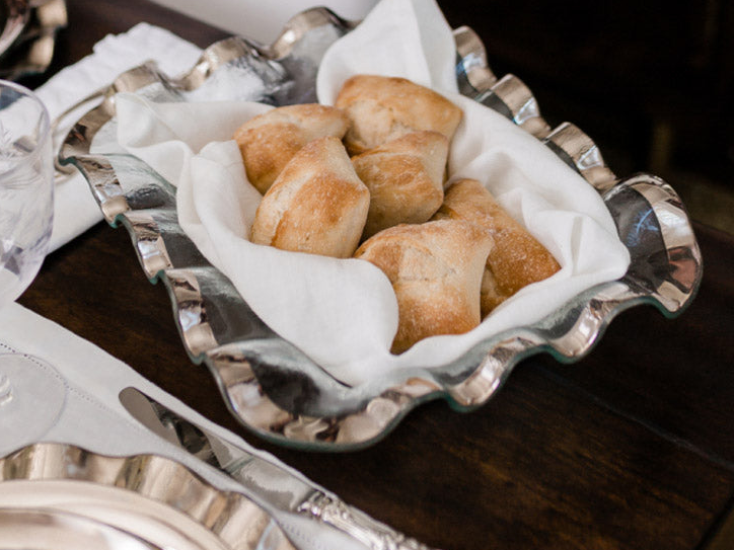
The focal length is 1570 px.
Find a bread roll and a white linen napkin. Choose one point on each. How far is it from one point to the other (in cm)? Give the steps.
Bread roll: pixel (431, 277), depth ≈ 83.1 cm
White linen napkin: pixel (352, 286), depth ≈ 81.9 cm
Offset across the image ≈ 4.2 cm
Depth offset = 83.1 - 81.9 = 1.2 cm
Distance = √(offset across the image² + depth offset²) = √(4.2² + 1.2²) = 4.4 cm
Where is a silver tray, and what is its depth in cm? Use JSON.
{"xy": [284, 368], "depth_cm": 79.9}
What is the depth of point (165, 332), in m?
0.912
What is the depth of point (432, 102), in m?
0.983
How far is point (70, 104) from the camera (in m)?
1.105
